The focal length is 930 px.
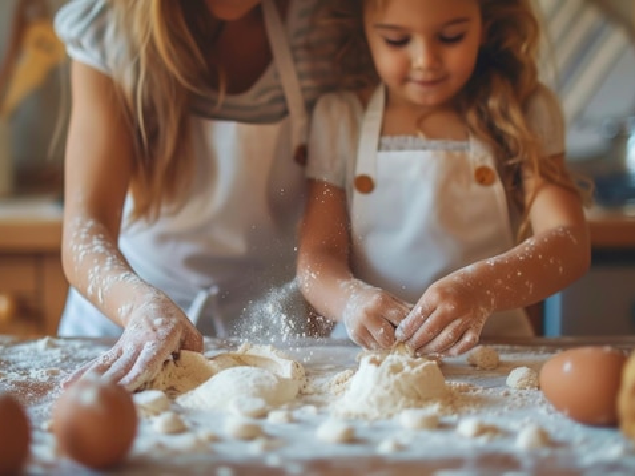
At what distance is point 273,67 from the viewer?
1121mm

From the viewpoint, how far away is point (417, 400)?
28.3 inches

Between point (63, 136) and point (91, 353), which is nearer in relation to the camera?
point (91, 353)

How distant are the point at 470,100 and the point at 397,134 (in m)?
0.10

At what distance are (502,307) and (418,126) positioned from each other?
0.92 feet

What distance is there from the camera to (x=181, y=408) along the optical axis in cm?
72

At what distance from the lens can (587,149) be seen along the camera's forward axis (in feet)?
6.19

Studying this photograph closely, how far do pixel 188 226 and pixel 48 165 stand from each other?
3.13ft

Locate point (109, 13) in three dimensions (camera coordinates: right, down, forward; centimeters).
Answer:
(-24, -26, 107)

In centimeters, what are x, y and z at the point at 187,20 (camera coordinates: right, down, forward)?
(-15, -25, 109)

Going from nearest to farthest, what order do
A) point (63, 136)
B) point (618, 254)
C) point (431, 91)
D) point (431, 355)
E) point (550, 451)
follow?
point (550, 451) → point (431, 355) → point (431, 91) → point (618, 254) → point (63, 136)

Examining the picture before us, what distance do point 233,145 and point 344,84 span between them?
0.16m

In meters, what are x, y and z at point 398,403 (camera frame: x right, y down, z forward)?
(0.06, 0.13, 0.71)

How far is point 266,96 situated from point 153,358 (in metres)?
0.45

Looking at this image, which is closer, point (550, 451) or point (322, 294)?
point (550, 451)

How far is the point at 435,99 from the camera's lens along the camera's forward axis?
3.47ft

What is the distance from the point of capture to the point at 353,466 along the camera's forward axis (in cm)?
59

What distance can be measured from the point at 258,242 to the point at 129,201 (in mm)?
177

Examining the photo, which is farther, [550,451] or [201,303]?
[201,303]

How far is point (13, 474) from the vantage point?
1.89 ft

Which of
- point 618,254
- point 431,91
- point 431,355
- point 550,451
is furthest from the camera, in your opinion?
point 618,254

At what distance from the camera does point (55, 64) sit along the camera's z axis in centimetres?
192

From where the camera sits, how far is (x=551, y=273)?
0.98 meters
